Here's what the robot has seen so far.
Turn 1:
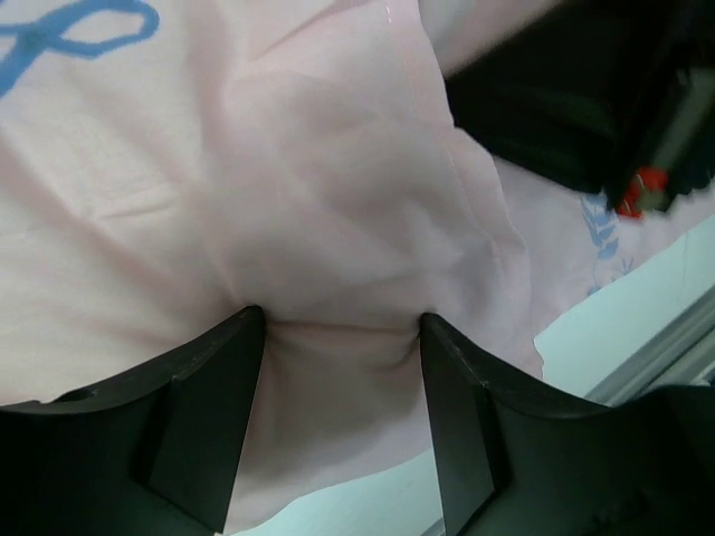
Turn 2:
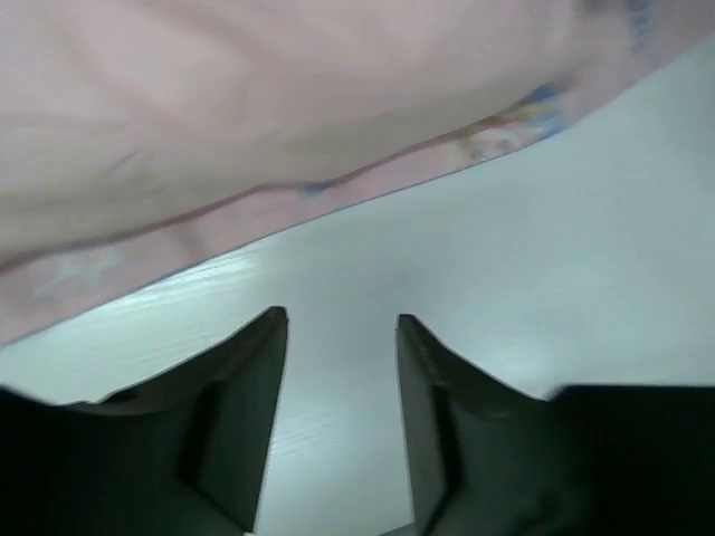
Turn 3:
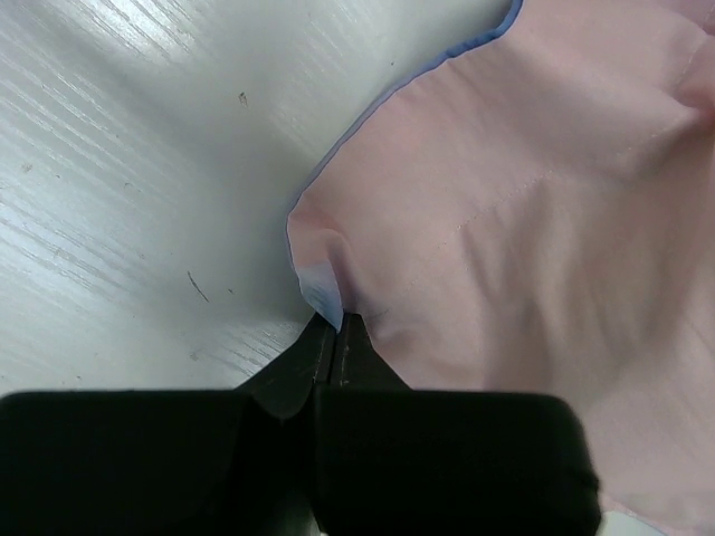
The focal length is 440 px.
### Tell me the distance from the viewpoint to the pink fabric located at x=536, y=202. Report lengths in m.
Around 0.146 m.

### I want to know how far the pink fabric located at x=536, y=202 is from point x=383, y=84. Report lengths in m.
Around 0.064 m.

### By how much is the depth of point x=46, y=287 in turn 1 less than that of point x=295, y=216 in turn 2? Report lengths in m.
0.148 m.

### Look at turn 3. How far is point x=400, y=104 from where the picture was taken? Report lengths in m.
Around 0.126 m.

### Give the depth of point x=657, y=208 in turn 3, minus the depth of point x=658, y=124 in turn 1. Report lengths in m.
0.032 m.

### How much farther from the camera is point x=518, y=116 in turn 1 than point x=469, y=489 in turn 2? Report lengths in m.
0.098 m.

